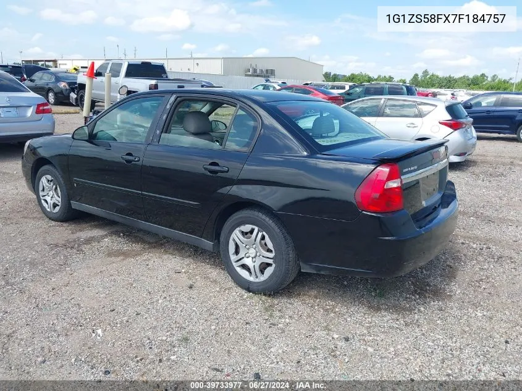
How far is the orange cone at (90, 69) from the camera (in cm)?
997.7
